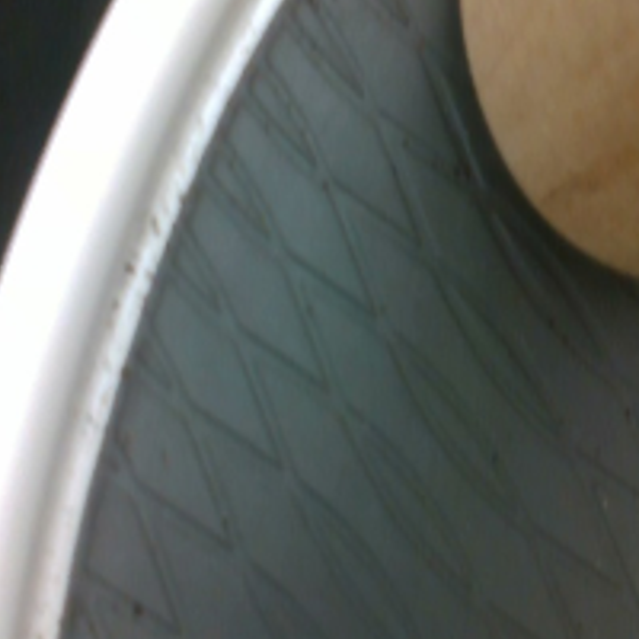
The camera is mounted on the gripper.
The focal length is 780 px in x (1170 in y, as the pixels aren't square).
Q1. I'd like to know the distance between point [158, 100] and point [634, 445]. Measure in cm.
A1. 7.7

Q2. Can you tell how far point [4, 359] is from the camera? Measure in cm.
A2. 10.2

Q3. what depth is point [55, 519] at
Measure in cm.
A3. 10.5

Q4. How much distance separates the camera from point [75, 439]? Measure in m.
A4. 0.106

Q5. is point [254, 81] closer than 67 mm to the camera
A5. nope

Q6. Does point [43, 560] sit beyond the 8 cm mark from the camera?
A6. yep

